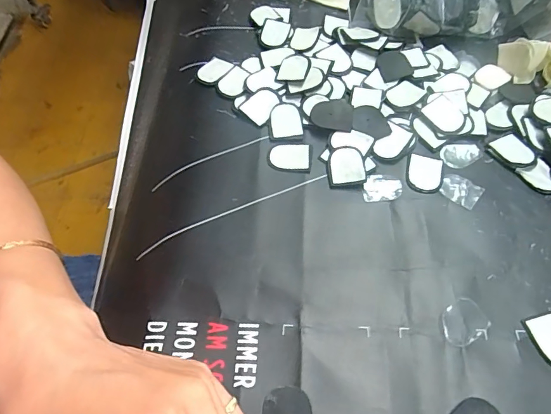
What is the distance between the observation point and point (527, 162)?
29.8cm

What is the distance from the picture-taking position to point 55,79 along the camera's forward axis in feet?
4.584

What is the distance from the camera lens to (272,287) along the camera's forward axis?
10.21 inches

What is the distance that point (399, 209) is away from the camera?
0.944ft

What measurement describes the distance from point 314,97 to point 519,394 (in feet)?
0.818

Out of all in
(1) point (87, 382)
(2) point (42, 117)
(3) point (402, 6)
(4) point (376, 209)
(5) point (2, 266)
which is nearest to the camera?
(1) point (87, 382)

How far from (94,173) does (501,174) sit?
105.2 centimetres

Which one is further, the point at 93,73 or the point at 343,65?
the point at 93,73

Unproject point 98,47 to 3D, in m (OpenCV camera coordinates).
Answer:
(-0.637, -0.576, 1.474)

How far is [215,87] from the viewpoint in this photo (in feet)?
1.153

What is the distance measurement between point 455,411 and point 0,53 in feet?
5.624

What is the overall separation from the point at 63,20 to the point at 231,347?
5.655 feet

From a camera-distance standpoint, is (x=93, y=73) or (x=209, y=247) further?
(x=93, y=73)

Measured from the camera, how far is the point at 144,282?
27.6 centimetres

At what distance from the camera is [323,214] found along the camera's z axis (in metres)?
0.285

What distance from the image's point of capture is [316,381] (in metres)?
0.229

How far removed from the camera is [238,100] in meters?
0.340

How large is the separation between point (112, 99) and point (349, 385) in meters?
1.302

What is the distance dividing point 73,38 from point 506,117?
1620 millimetres

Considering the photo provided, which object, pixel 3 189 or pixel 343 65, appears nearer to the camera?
pixel 3 189

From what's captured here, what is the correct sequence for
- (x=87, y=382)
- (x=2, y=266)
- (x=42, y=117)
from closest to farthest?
(x=87, y=382) → (x=2, y=266) → (x=42, y=117)

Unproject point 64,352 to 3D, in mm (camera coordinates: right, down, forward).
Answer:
(-91, 63, 177)

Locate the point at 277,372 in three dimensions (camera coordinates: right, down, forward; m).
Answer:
(0.001, 0.095, 0.233)
